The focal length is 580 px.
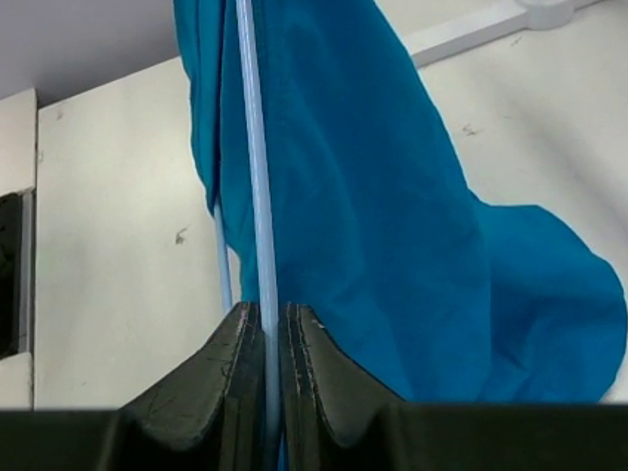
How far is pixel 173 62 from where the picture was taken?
686 millimetres

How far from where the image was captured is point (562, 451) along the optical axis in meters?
0.033

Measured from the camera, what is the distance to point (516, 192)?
1.554 feet

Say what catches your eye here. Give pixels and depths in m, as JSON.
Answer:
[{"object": "t-shirt", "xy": [367, 177], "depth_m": 0.233}]

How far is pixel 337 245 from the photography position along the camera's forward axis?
22.0 cm

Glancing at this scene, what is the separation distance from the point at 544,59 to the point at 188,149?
35.4cm

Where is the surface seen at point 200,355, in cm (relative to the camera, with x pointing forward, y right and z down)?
(10.2, -2.0, 2.1)

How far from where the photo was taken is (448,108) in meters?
0.547

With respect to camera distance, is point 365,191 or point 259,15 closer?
point 259,15

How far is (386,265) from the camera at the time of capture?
253 mm

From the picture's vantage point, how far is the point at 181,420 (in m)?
0.072

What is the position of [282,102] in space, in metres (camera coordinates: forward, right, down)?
(0.187, -0.010, -0.043)

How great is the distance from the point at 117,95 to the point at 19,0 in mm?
144

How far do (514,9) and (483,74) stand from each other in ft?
0.265

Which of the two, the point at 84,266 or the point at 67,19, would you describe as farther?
the point at 67,19

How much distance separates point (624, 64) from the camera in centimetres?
54.0

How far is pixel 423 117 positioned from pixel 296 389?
0.166 m

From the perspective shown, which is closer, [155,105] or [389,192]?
[389,192]
